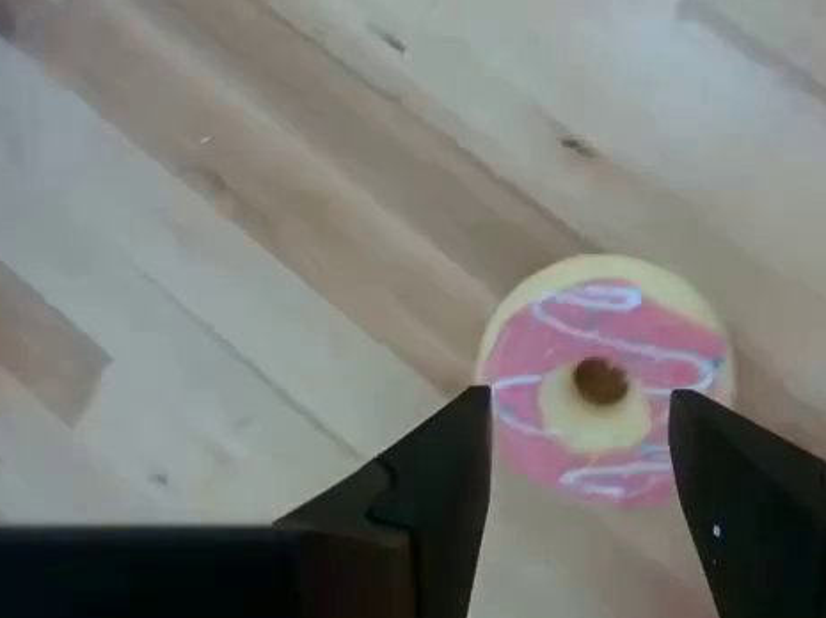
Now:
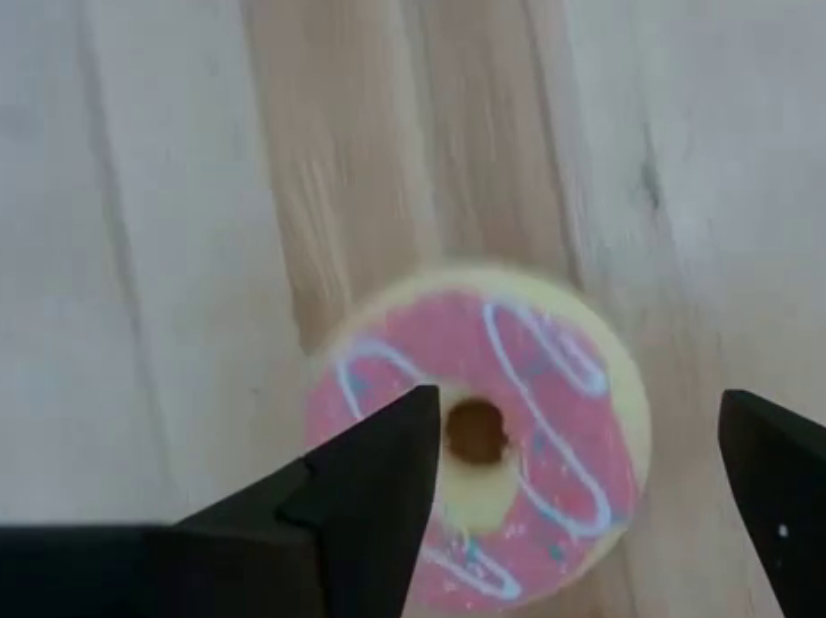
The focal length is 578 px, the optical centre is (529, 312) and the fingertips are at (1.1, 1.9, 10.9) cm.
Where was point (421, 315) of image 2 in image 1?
[508, 344]
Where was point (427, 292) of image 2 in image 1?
[500, 329]
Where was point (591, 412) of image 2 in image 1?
[644, 316]
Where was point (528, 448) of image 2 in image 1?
[630, 365]
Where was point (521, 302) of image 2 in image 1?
[553, 290]
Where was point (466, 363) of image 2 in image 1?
[552, 348]
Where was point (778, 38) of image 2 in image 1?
out of view
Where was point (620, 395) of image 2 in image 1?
[657, 291]
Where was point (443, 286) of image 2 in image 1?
[505, 318]
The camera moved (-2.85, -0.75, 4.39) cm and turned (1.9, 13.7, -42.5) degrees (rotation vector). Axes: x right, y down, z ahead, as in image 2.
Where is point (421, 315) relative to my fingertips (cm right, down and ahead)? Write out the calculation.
Same point in image 1: (508, 344)
Lens distortion: small
Corrected for the turn = (508, 344) rotated by (-1.9, -13.7, 42.5) degrees = (354, 289)
Shift in x = 354 - 421 = -67 px
Pixels from centre = 354 - 529 = -175 px
Depth = (focal length * move right - pixels from centre * move ahead) / shift = (578 * (-2.85) - (-175) * 4.39) / (-67) = (-1647.3 - (-768.25)) / (-67) = -879.05 / (-67) = 13.1 cm
Right of the camera = (x - centre x) * depth / focal length = (421 - 529) * 13.1 / 578 = -2.4 cm
Down from the camera = (y - centre y) * depth / focal length = (315 - 312) * 13.1 / 578 = 0.1 cm
Offset = (right, down, depth) - fingertips = (-2.4, 0.1, 13.1) - (1.1, 1.9, 10.9) = (-3.5, -1.8, 2.2) cm
Between the fingers? no
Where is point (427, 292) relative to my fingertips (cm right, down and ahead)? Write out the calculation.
Same point in image 1: (500, 329)
Lens distortion: small
Corrected for the turn = (500, 329) rotated by (-1.9, -13.7, 42.5) degrees = (359, 272)
Shift in x = 359 - 427 = -68 px
Pixels from centre = 359 - 529 = -170 px
Depth = (focal length * move right - pixels from centre * move ahead) / shift = (578 * (-2.85) - (-170) * 4.39) / (-68) = (-1647.3 - (-746.3)) / (-68) = -901 / (-68) = 13.2 cm
Right of the camera = (x - centre x) * depth / focal length = (427 - 529) * 13.2 / 578 = -2.3 cm
Down from the camera = (y - centre y) * depth / focal length = (292 - 312) * 13.2 / 578 = -0.5 cm
Offset = (right, down, depth) - fingertips = (-2.3, -0.5, 13.2) - (1.1, 1.9, 10.9) = (-3.4, -2.4, 2.3) cm
Between the fingers? no
